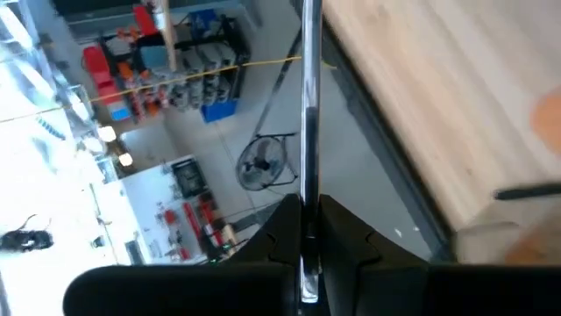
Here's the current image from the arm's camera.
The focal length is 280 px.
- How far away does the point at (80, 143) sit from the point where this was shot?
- 3.58m
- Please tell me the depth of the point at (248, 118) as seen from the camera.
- 3.50m
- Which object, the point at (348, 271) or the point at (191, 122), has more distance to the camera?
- the point at (191, 122)
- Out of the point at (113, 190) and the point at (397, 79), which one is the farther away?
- the point at (113, 190)
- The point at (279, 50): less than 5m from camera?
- yes
